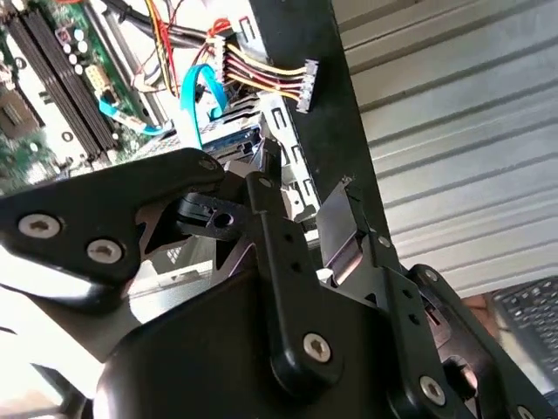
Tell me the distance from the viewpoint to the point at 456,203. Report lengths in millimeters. 403
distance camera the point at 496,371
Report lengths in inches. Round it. 3
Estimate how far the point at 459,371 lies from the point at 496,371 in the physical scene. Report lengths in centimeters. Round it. 1
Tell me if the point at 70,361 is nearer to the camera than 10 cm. Yes
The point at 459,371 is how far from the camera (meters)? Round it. 0.10
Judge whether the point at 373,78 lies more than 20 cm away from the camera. Yes
